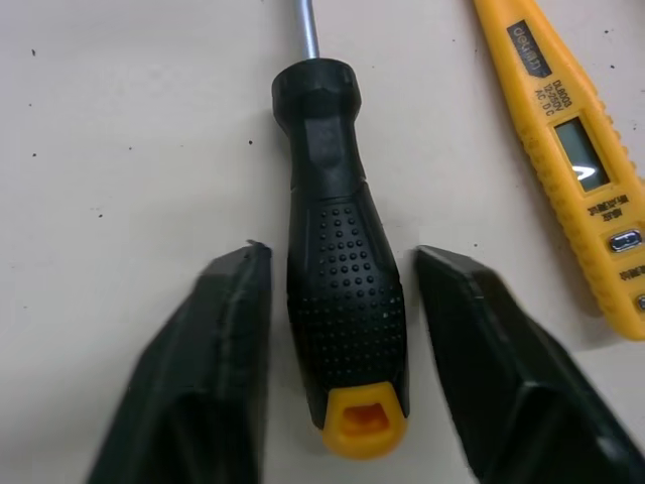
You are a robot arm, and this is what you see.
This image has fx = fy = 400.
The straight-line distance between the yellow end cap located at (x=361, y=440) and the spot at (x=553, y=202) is 76 millimetres.
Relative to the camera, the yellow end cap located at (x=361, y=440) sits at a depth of 83 millimetres.
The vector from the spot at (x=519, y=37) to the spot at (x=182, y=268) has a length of 106 millimetres.
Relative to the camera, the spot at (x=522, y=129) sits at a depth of 105 millimetres.
